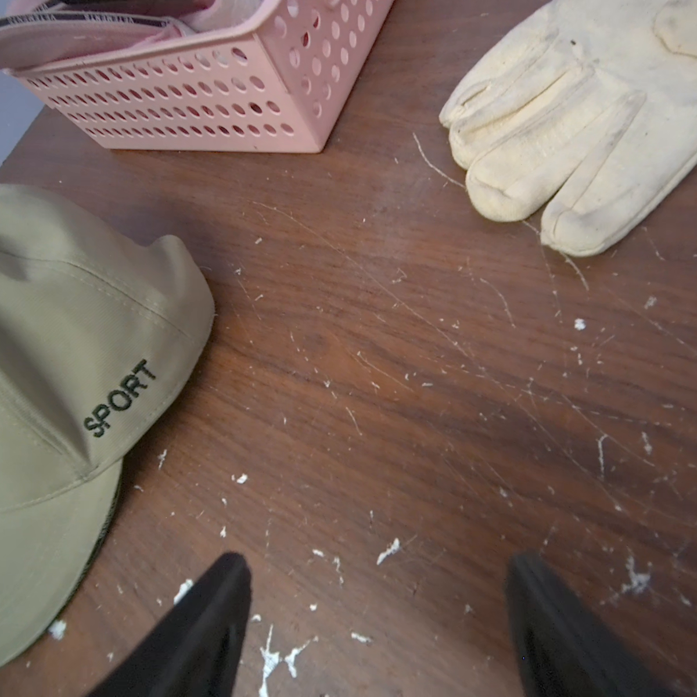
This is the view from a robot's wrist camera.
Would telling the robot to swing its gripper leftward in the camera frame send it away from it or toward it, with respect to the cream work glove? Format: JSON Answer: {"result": "away from it"}
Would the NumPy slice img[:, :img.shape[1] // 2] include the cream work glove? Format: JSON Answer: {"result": "no"}
